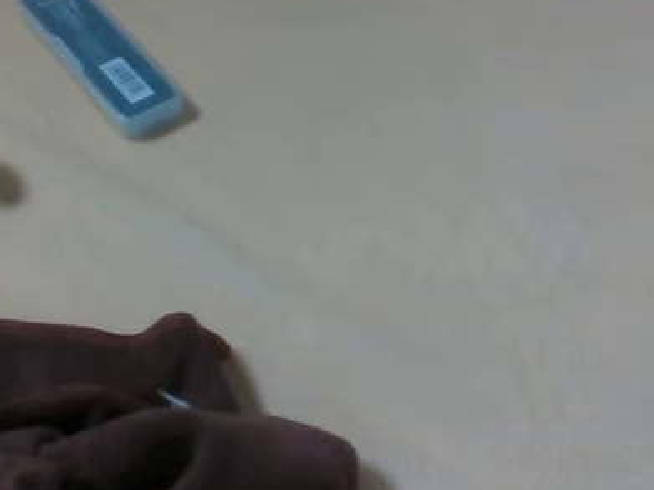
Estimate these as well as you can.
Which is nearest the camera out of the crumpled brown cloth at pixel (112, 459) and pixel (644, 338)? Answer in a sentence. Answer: Depth-wise, of the crumpled brown cloth at pixel (112, 459) and pixel (644, 338), the nearer is the crumpled brown cloth at pixel (112, 459).
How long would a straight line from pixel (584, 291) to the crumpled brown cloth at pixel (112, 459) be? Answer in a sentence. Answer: The actual distance between pixel (584, 291) and the crumpled brown cloth at pixel (112, 459) is close to 203 mm.
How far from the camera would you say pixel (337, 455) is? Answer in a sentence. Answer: The estimated depth of pixel (337, 455) from the camera is 351 mm.
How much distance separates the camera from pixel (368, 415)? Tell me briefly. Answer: The camera is separated from pixel (368, 415) by 390 mm.
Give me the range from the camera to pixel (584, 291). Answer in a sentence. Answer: From where the picture was taken, pixel (584, 291) is about 424 mm away.
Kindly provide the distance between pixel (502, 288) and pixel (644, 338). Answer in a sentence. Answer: In the real scene, pixel (502, 288) and pixel (644, 338) are separated by 58 mm, point to point.
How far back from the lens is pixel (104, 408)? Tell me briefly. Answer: Looking through the camera, pixel (104, 408) is about 369 mm away.
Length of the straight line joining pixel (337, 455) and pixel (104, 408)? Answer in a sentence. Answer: Measured point to point, pixel (337, 455) and pixel (104, 408) are 88 mm apart.
